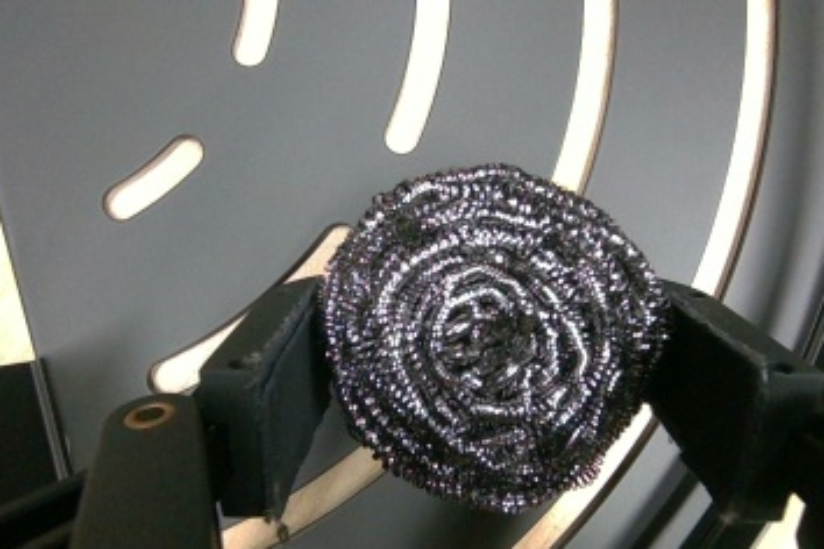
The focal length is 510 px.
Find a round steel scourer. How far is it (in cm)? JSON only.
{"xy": [494, 303], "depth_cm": 7.6}
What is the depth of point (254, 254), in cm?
11.7
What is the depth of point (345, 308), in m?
0.08
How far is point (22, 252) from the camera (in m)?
0.11
